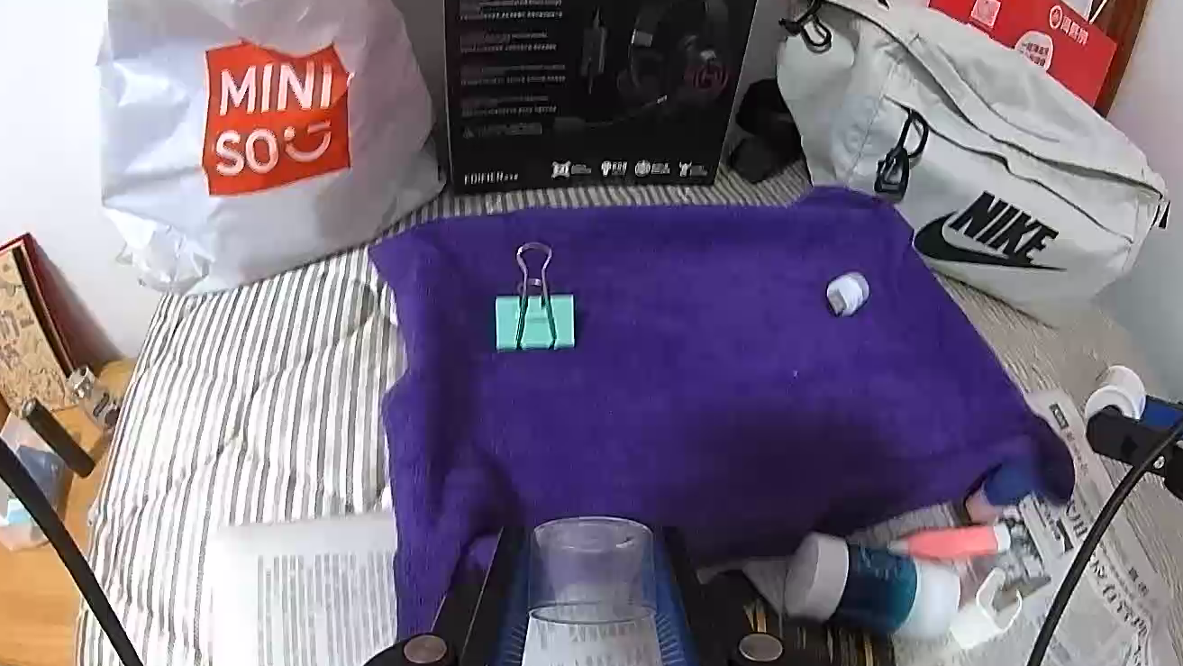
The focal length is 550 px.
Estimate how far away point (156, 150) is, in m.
0.222
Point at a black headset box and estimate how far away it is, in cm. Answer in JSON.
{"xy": [599, 39], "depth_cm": 30.6}
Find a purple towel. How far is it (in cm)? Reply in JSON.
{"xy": [689, 372], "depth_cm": 29.1}
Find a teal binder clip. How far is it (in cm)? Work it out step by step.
Pixel: (536, 318)
Edges: (496, 297), (572, 295)
Size in the image = √((572 − 496)² + (297 − 295)²) = 76 px
Actual size ≈ 4.0 cm
Distance = focal length × actual size / size in the image = 550 × 4.0 / 76 = 28.9 cm
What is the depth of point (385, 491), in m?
0.244
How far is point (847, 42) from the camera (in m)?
0.316
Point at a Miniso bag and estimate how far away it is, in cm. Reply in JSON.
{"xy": [257, 75], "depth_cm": 20.7}
